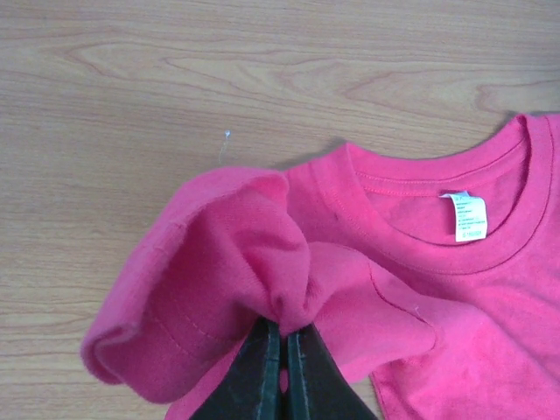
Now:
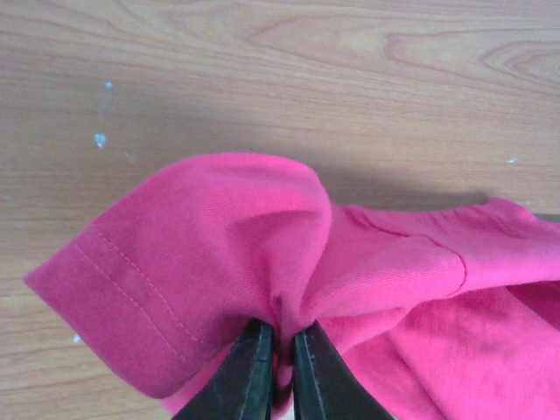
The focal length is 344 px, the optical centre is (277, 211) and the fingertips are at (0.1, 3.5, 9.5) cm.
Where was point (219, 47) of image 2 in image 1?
[319, 101]
